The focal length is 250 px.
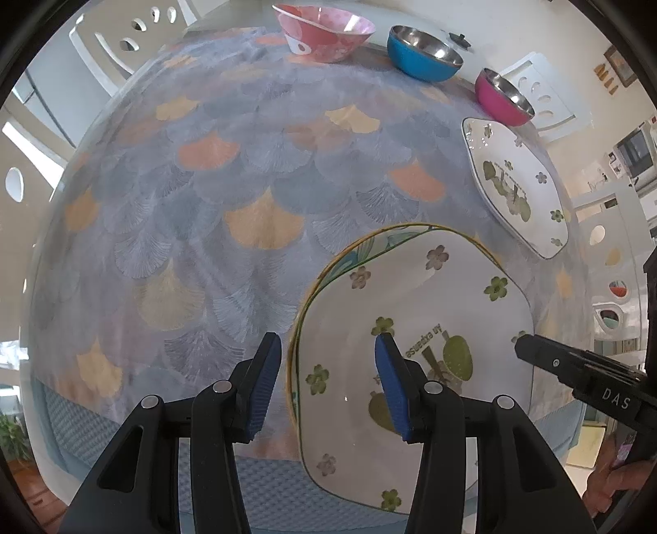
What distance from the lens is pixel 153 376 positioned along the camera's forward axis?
13.2cm

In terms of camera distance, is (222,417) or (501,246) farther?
(501,246)

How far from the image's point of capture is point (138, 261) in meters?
0.15

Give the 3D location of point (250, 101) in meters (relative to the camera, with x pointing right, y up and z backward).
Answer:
(-0.076, 0.174, -0.203)

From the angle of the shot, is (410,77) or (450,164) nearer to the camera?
(450,164)

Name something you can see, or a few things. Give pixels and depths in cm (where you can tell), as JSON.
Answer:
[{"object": "white flowered plate", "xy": [451, 295]}, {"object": "tablecloth", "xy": [205, 205], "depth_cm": 16.8}, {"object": "yellow-rimmed plate", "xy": [361, 250]}]

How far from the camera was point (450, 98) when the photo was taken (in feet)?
0.91

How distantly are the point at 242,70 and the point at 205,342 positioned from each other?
298mm

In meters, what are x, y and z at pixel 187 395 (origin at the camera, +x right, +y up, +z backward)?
(-0.091, -0.080, -0.134)

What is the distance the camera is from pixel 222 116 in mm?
193

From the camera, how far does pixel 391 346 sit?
0.10 metres

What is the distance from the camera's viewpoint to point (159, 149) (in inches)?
6.83

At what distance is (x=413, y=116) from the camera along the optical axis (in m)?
0.24

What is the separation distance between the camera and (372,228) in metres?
0.19

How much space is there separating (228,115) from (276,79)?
81 mm

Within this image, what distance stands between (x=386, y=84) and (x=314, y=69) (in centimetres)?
9.3

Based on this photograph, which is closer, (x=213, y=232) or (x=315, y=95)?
(x=213, y=232)

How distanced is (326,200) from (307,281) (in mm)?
65
